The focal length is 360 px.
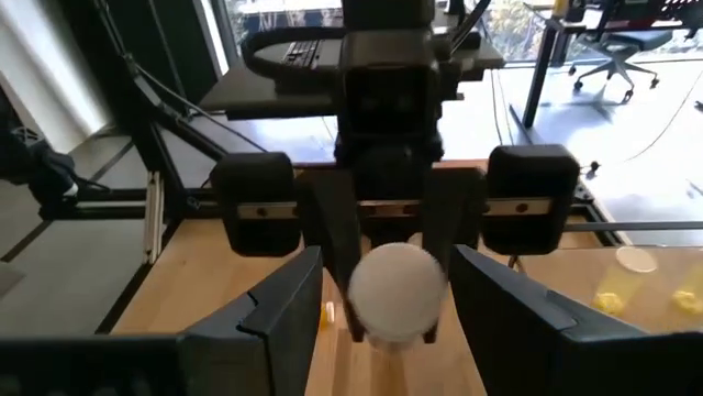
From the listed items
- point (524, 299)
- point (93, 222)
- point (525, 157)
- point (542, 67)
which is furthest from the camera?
point (542, 67)

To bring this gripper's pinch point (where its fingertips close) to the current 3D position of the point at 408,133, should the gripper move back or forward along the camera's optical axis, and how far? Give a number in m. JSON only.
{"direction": "forward", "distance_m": 0.069}

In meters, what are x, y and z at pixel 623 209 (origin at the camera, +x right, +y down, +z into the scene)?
(1.358, 0.052, 1.804)

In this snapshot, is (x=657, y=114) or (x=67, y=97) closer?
(x=657, y=114)

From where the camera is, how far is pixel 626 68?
2.732 m

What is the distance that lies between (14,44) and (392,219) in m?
3.293

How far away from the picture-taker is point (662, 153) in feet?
7.084

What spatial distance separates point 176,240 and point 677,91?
142.78 inches

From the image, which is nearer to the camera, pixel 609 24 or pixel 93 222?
pixel 93 222

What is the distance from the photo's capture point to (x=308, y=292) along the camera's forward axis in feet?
0.270

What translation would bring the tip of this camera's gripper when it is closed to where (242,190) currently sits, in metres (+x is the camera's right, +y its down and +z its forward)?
(-0.069, -0.023, 0.070)

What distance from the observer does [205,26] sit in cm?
283.1

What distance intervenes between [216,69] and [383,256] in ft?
10.976

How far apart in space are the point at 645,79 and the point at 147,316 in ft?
12.352

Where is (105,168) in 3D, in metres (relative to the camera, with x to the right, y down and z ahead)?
(-1.809, -0.218, 2.525)

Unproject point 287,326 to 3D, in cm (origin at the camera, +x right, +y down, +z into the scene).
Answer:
(-1.3, 2.4, 6.7)

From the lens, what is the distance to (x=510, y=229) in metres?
0.176

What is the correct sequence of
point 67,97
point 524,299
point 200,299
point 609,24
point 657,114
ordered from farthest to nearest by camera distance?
point 67,97, point 657,114, point 609,24, point 200,299, point 524,299

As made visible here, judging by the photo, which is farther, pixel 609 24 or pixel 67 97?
pixel 67 97

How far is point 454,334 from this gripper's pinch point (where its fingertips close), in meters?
0.389

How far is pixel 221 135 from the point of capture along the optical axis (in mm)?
679

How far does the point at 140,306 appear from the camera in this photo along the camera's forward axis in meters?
0.510

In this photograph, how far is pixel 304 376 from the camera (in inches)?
3.26

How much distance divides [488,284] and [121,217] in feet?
2.458

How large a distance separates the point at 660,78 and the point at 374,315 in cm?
390.9

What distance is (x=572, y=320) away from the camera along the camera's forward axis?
0.062m

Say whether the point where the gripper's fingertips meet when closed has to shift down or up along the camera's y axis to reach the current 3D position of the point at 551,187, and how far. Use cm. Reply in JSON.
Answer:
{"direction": "up", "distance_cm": 2.4}
